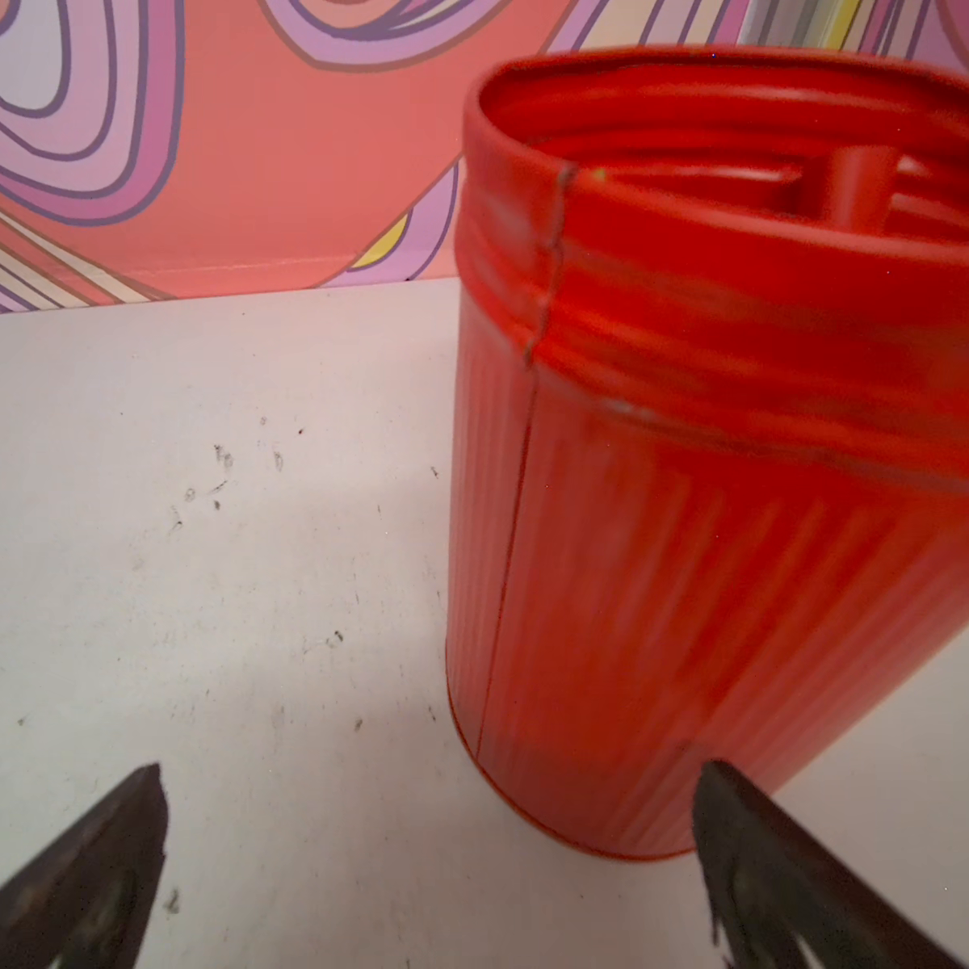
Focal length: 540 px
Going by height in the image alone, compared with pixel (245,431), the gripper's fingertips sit lower.
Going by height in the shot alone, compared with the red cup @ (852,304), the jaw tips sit lower.
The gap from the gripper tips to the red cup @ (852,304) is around 0.089 metres.
